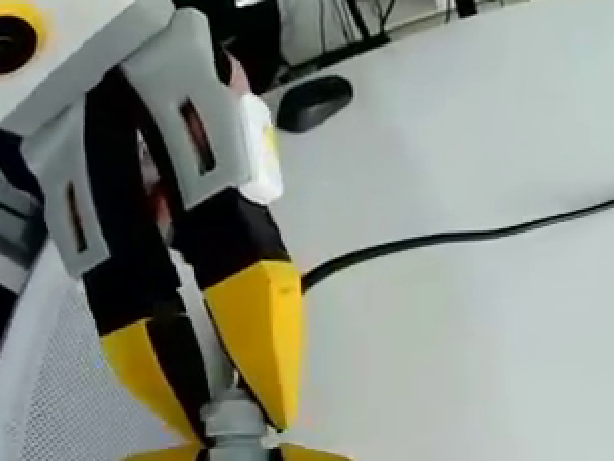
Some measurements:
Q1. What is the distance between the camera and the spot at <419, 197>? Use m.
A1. Roughly 0.385 m

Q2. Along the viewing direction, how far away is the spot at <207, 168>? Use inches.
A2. Roughly 4.8 in

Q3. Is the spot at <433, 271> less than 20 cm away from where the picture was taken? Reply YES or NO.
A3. NO

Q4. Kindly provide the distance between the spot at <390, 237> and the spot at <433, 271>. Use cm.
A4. Roughly 5.2 cm

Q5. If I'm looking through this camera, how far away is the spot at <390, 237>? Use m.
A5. Roughly 0.371 m

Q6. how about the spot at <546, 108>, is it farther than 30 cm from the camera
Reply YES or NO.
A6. YES

